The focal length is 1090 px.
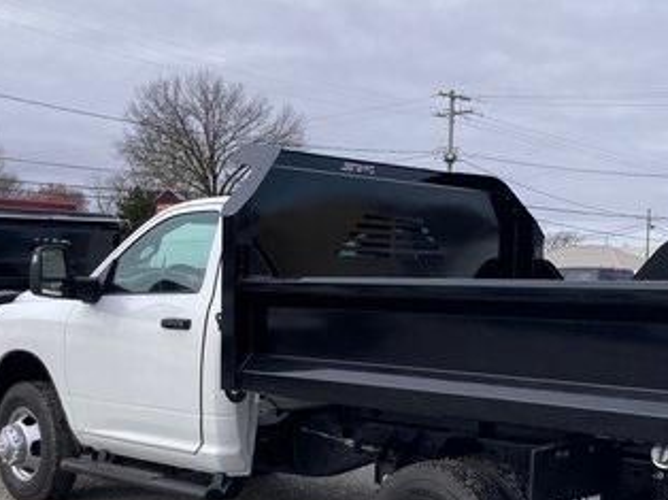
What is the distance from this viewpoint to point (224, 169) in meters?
52.4

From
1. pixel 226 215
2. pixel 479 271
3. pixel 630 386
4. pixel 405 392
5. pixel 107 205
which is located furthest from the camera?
pixel 107 205

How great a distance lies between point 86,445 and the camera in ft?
22.7

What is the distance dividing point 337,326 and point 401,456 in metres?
0.74

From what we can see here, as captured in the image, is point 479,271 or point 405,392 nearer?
point 405,392

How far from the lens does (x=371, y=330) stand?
4.86 metres

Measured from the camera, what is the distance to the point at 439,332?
4540mm

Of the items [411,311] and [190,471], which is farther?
[190,471]

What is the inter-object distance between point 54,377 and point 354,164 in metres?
2.53

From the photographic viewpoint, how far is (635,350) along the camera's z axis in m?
3.79

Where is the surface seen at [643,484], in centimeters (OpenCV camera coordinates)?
(128, 97, 437)

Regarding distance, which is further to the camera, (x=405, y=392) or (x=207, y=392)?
(x=207, y=392)

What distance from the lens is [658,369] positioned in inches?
146

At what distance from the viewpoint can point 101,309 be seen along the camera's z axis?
6686mm

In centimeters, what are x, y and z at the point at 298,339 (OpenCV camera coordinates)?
(-17, 43, 524)

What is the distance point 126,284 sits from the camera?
6.63m

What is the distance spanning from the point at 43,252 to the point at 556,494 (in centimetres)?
379

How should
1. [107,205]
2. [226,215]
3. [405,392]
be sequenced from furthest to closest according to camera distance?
1. [107,205]
2. [226,215]
3. [405,392]

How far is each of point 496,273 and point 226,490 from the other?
2.12 meters

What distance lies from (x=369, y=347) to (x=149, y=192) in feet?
152

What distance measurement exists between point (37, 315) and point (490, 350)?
3954mm

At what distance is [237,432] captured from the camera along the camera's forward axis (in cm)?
573

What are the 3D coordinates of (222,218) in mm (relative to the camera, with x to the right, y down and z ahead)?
(-553, -156, 5521)
